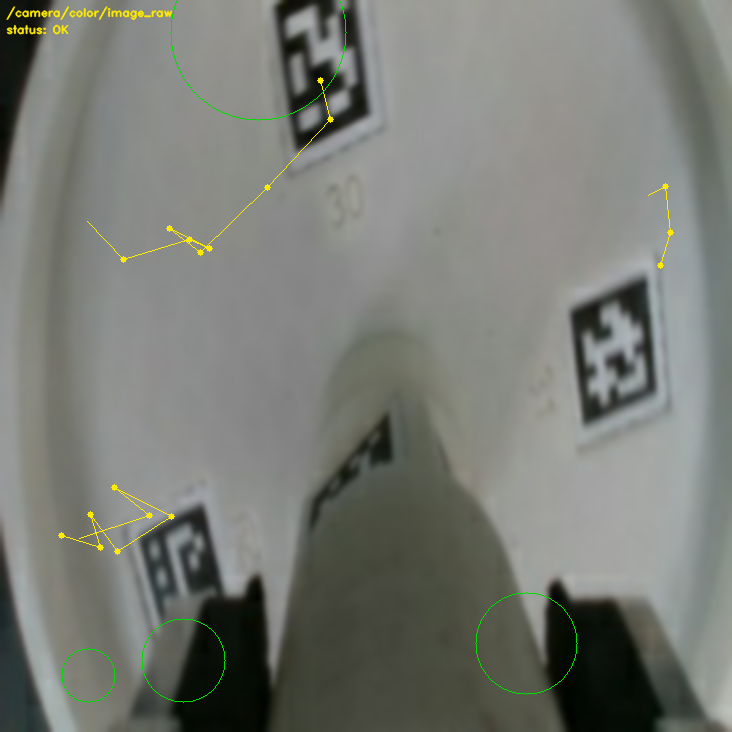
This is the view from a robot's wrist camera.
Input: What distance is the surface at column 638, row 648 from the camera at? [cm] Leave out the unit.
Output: 7.3
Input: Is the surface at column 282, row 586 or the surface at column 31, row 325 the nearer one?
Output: surface at column 31, row 325
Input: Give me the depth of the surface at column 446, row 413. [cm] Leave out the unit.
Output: 13.9
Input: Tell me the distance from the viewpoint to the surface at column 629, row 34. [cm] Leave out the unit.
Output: 12.4
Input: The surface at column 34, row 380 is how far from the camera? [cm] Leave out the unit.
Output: 13.3
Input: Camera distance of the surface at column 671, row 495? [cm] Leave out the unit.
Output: 14.3
